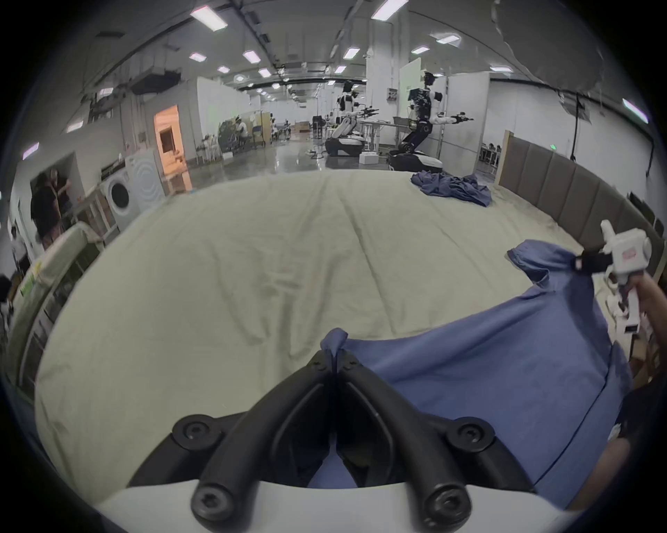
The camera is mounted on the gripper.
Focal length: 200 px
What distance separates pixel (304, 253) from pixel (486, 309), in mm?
299mm
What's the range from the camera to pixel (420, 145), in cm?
326cm
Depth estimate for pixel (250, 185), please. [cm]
66cm
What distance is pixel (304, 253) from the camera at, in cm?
33cm
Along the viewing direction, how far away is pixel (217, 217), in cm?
46cm
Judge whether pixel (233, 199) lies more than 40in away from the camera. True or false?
false
